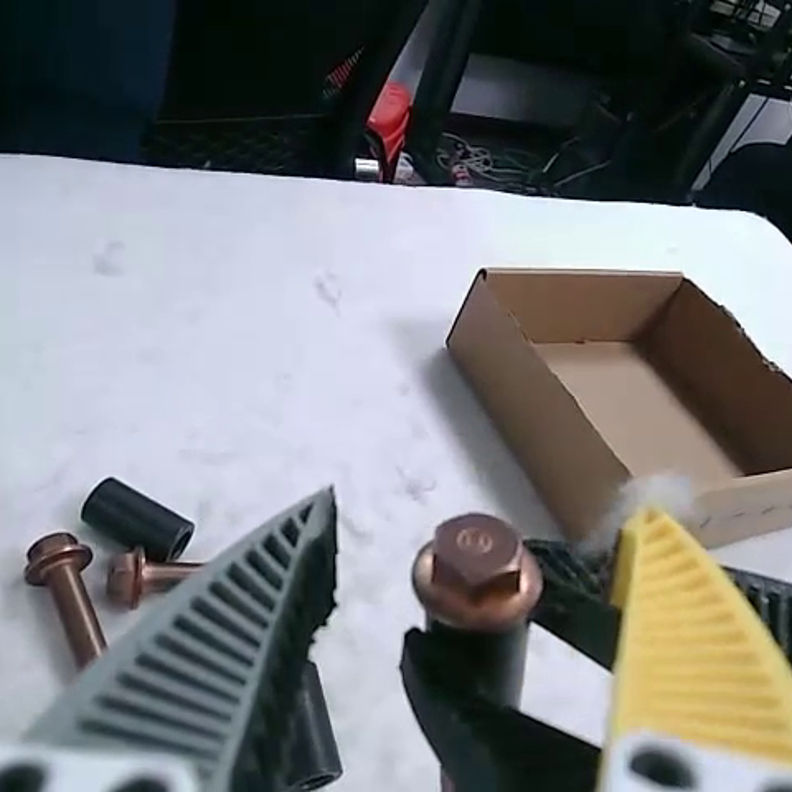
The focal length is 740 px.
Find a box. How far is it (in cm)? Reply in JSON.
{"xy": [611, 378], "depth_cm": 40.0}
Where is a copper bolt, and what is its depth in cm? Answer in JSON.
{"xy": [56, 560], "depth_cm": 22.4}
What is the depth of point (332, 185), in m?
0.440
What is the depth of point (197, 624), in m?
0.096
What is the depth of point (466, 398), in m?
0.346
